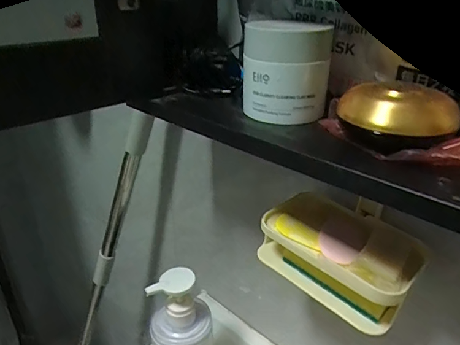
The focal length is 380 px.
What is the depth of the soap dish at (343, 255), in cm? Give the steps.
Opposite edges: (267, 210), (402, 304)
Physical size ≈ 15.2 cm
Size in pixels = √((402 − 267)² + (304 − 210)²) = 165 px
Depth = focal length × physical size ÷ size in pixels = 380 × 15.2 ÷ 165 = 35.0 cm
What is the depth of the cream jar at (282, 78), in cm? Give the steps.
Opposite edges: (288, 20), (288, 125)
Physical size ≈ 8.8 cm
Size in pixels = 125 − 20 = 105 px
Depth = focal length × physical size ÷ size in pixels = 380 × 8.8 ÷ 105 = 31.8 cm
